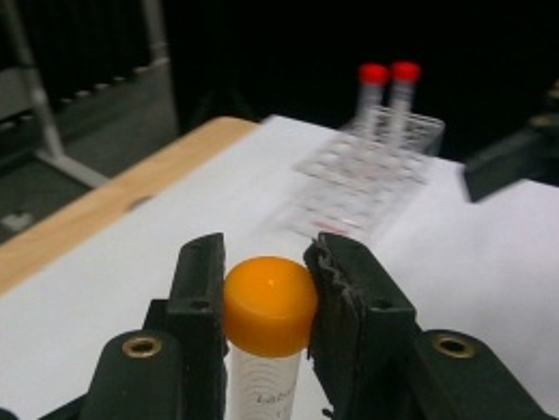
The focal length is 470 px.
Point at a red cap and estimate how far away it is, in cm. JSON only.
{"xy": [373, 72], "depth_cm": 44.0}
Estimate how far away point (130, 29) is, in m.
2.400
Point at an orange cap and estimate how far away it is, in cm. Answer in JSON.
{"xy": [271, 296], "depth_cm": 9.1}
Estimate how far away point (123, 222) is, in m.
0.499
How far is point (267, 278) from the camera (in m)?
0.095
